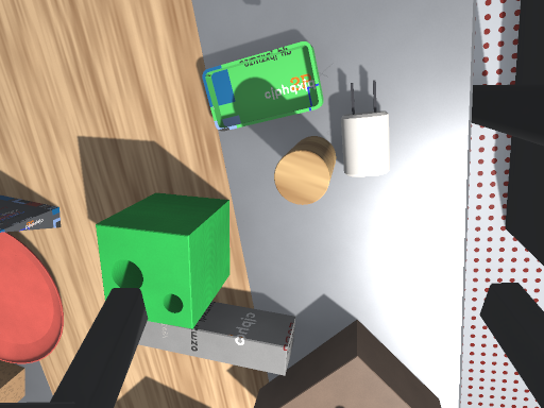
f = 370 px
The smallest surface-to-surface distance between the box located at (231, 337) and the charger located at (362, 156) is 120 mm.
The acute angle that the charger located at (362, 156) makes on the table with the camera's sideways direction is 83 deg.
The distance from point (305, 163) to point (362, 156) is 47 mm.
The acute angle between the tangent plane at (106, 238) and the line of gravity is 90 deg.
